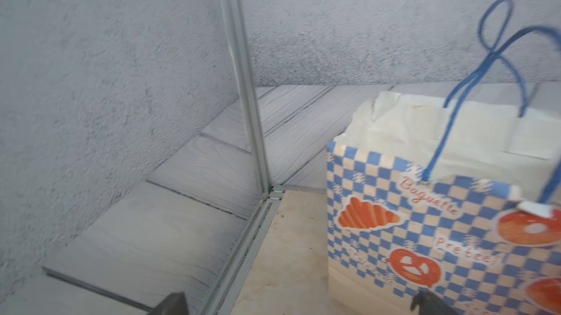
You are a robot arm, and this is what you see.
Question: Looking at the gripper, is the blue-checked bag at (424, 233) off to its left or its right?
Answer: Right.

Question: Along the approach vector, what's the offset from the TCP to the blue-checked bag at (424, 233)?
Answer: Still 9.0 centimeters.

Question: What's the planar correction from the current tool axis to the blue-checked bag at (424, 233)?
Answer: The gripper should go 10.7 centimeters to the right and 4.8 centimeters down.

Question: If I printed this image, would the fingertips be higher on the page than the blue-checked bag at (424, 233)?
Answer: No.

